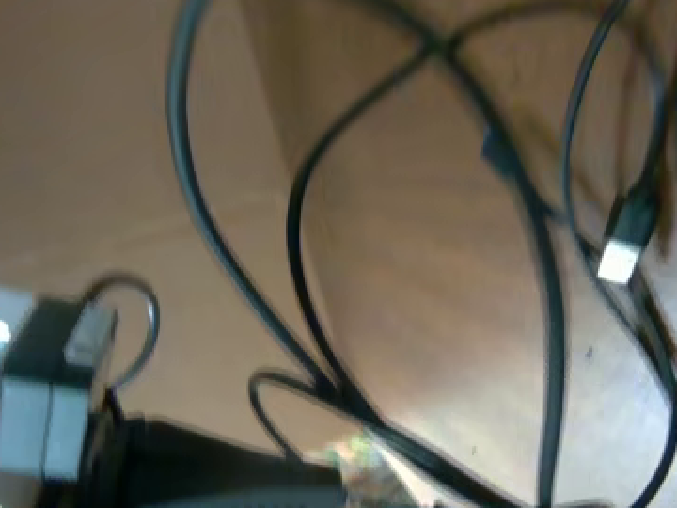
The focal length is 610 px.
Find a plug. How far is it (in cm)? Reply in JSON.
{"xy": [632, 209], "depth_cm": 21.2}
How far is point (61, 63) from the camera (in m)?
0.74
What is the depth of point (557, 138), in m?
0.25
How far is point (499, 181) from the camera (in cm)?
30.5
